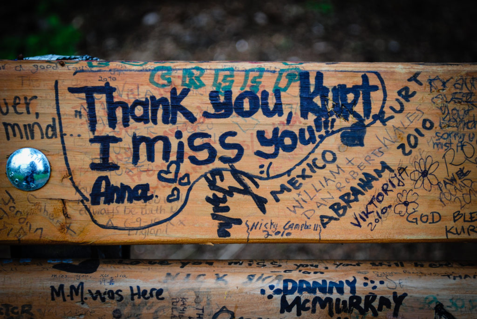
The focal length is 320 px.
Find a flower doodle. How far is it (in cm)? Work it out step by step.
Pixel: (425, 174)
Endpoints: (422, 186), (428, 156)
Size in pixels = sqrt((428 - 422)**2 + (186 - 156)**2) = 31 px
Real size ~ 2.4 cm
Depth = focal length * real size / size in pixels = 320 * 2.4 / 31 = 24.8 cm
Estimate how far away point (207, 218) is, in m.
0.249
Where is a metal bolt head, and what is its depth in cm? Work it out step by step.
Pixel: (28, 169)
Endpoints: (8, 157), (47, 181)
Size in pixels = sqrt((47 - 8)**2 + (181 - 157)**2) = 46 px
Real size ~ 3.4 cm
Depth = focal length * real size / size in pixels = 320 * 3.4 / 46 = 23.7 cm
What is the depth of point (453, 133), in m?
0.249
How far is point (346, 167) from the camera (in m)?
0.248
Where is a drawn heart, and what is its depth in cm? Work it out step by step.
Pixel: (79, 267)
Endpoints: (53, 267), (98, 265)
Size in pixels = sqrt((98 - 53)**2 + (267 - 265)**2) = 45 px
Real size ~ 3.5 cm
Depth = focal length * real size / size in pixels = 320 * 3.5 / 45 = 24.9 cm
